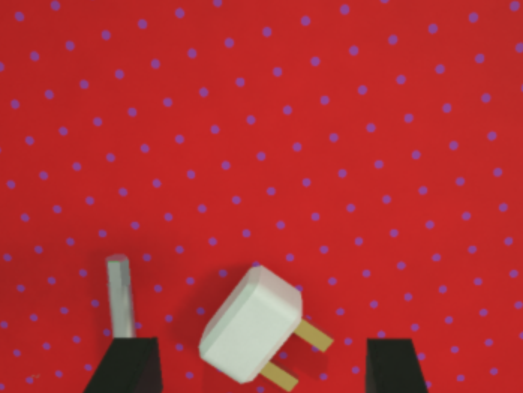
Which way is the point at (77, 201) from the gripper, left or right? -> left
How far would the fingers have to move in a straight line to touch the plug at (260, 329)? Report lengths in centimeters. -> 7.5
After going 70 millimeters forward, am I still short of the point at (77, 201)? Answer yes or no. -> yes
